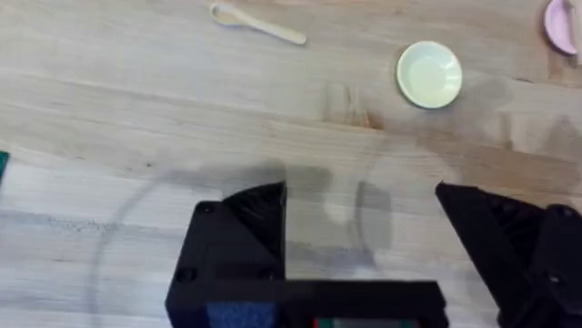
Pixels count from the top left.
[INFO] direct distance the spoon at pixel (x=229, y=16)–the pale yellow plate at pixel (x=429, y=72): 0.241m
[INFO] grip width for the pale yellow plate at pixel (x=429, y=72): 0.080m
